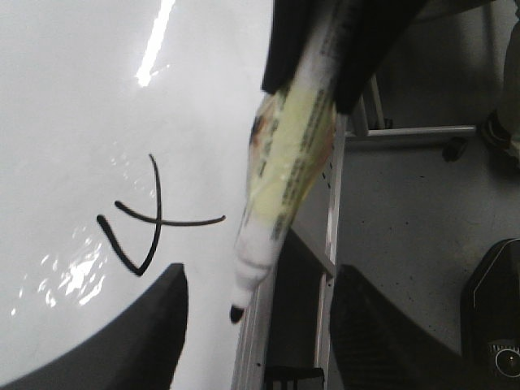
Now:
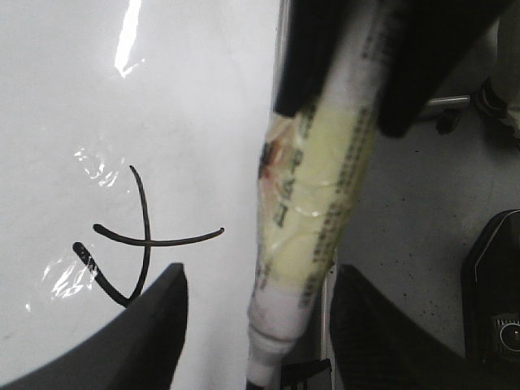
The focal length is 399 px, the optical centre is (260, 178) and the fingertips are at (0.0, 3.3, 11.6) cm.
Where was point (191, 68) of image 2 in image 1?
[208, 75]
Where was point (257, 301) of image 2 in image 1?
[241, 235]
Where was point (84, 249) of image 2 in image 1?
[106, 221]
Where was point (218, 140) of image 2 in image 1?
[226, 138]
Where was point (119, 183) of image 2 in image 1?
[139, 168]
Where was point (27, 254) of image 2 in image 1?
[58, 221]
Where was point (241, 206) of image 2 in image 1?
[242, 198]
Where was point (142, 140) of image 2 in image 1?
[161, 134]
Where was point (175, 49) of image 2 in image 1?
[195, 58]
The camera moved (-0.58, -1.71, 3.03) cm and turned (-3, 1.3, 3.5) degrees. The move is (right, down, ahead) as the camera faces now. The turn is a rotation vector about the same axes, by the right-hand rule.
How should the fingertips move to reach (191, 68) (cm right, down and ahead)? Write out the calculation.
In image 1: (208, 75)
Lens distortion: small
Corrected for the turn = (208, 75) rotated by (3, -1.3, -3.5) degrees = (191, 56)
Parallax in y = 56 − 68 = -12 px
Pixels from centre = 56 − 178 = -122 px
Depth = (focal length × move down − pixels from centre × move ahead) / parallax = (399 × (-1.71) − (-122) × 3.03) / (-12) = (-682.29 − (-369.66)) / (-12) = -312.63 / (-12) = 26.1 cm
Right of the camera = (x − centre x) × depth / focal length = (191 − 260) × 26.1 / 399 = -4.5 cm
Down from the camera = (y − centre y) × depth / focal length = (68 − 178) × 26.1 / 399 = -7.2 cm
Offset = (right, down, depth) − fingertips = (-4.5, -7.2, 26.1) − (0.0, 3.3, 11.6) = (-4.5, -10.5, 14.5) cm
Would the fingertips close on that exact spot? no
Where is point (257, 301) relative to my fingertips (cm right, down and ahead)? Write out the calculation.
In image 1: (241, 235)
Lens distortion: small
Corrected for the turn = (241, 235) rotated by (3, -1.3, -3.5) degrees = (235, 215)
Parallax in y = 215 − 301 = -86 px
Pixels from centre = 215 − 178 = 37 px
Depth = (focal length × move down − pixels from centre × move ahead) / parallax = (399 × (-1.71) − 37 × 3.03) / (-86) = (-682.29 − 112.11) / (-86) = -794.4 / (-86) = 9.2 cm
Right of the camera = (x − centre x) × depth / focal length = (257 − 260) × 9.2 / 399 = -0.1 cm
Down from the camera = (y − centre y) × depth / focal length = (301 − 178) × 9.2 / 399 = 2.8 cm
Offset = (right, down, depth) − fingertips = (-0.1, 2.8, 9.2) − (0.0, 3.3, 11.6) = (-0.1, -0.5, -2.4) cm
Would the fingertips close on that exact spot? maybe
